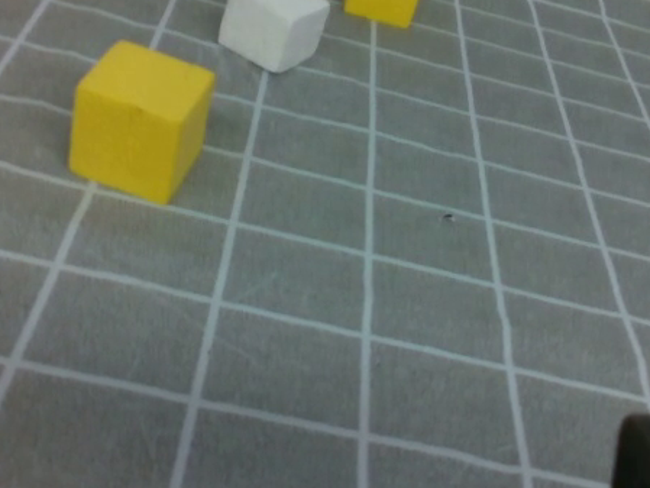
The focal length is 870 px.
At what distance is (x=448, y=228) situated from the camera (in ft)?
1.008

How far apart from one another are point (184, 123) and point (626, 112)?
0.235 metres

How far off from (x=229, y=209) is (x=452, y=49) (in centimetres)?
16.9

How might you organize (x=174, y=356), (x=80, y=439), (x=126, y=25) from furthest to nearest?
1. (x=126, y=25)
2. (x=174, y=356)
3. (x=80, y=439)

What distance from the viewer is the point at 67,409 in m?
0.213

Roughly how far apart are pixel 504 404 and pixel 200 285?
9.5 centimetres

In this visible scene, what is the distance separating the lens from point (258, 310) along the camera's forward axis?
254 mm

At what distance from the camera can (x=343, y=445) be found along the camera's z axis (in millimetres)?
229

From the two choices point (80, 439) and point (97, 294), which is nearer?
point (80, 439)

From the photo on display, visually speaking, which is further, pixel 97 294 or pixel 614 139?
pixel 614 139

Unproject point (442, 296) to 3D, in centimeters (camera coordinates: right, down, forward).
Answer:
(3.8, 1.7, 28.1)

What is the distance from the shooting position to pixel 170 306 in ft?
0.805

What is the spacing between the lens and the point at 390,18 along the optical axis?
0.400 meters

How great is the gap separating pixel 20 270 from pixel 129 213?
0.130 feet

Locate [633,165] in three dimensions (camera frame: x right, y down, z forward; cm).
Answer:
(13.1, -3.3, 37.3)

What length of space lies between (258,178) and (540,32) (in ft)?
0.691

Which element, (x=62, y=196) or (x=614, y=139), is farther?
(x=614, y=139)

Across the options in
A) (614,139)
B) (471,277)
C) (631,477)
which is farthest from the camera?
(614,139)

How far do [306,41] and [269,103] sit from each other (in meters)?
0.035

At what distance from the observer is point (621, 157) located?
375 millimetres

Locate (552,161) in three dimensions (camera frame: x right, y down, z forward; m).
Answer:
(0.093, -0.034, 0.358)

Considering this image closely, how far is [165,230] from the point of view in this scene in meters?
0.266

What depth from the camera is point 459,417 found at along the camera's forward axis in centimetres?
24.7
